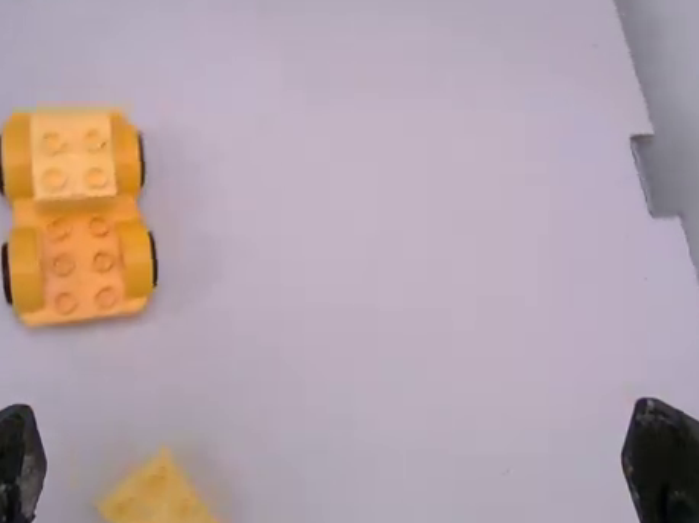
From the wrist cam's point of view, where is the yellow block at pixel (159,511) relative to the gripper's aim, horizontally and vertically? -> Left: 7.2 cm, down: 14.2 cm.
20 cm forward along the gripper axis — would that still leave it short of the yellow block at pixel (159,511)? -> Nope.
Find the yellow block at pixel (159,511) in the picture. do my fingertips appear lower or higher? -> Higher.
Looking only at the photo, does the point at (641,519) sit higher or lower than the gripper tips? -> Lower.
